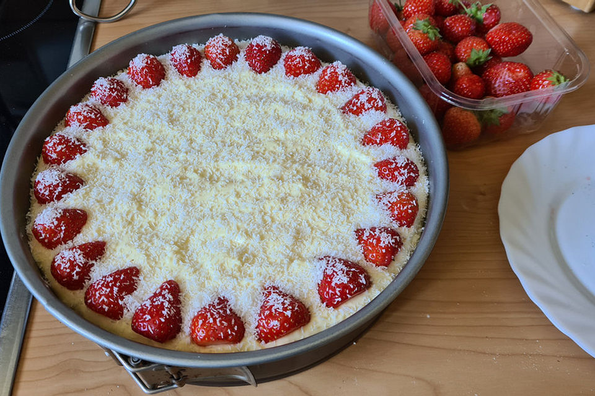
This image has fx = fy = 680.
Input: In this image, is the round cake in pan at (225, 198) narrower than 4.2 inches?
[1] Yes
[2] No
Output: 2
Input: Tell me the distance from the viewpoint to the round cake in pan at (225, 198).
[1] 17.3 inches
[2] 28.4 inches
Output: 1
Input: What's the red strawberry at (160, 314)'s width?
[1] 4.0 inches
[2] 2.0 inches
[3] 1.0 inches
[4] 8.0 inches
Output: 3
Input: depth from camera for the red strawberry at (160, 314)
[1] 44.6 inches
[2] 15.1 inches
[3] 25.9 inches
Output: 2
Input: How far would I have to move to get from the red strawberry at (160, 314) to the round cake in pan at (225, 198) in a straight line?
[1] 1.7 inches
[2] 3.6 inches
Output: 2
